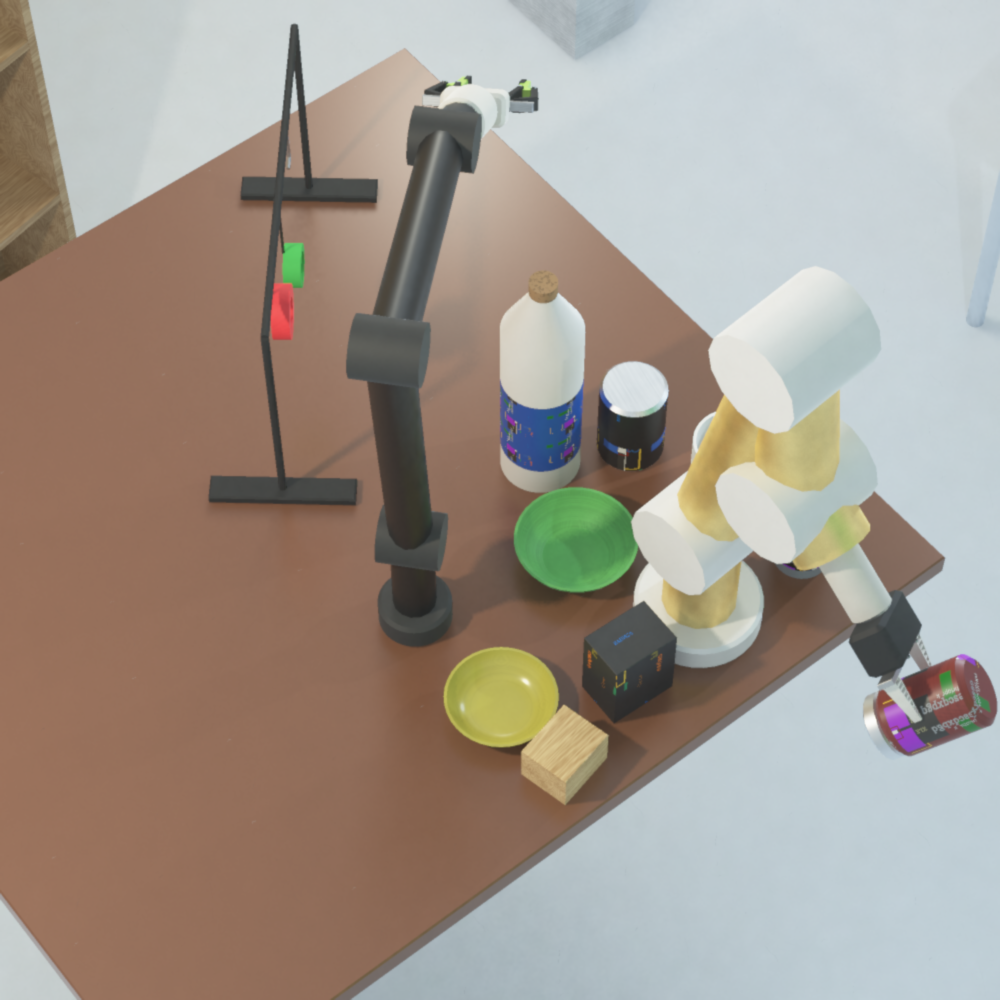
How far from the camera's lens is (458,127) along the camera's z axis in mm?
2643

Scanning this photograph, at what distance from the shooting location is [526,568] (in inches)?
113.10

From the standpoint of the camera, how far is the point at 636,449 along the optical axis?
294.7 cm

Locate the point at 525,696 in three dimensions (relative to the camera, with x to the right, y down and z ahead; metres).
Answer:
(0.026, 0.204, 2.823)

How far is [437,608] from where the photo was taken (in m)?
2.85

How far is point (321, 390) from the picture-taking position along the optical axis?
10.006ft

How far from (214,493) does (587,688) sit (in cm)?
46.9

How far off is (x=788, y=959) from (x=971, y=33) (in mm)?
1713

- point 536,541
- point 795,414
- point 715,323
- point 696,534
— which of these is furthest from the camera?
point 715,323

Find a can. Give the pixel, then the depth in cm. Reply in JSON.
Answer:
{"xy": [632, 416], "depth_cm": 289.7}

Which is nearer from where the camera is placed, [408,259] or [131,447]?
[408,259]

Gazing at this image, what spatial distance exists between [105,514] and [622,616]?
59.3 cm

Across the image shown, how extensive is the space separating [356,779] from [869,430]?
1.52 m

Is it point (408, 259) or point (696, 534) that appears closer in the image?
point (408, 259)

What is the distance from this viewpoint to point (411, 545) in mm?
2721

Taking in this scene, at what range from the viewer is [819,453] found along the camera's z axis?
8.098ft

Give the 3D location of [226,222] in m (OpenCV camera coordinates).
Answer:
(-0.320, -0.324, 3.187)

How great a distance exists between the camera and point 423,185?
2.57m

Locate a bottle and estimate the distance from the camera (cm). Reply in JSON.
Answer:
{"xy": [541, 388], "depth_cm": 281.4}
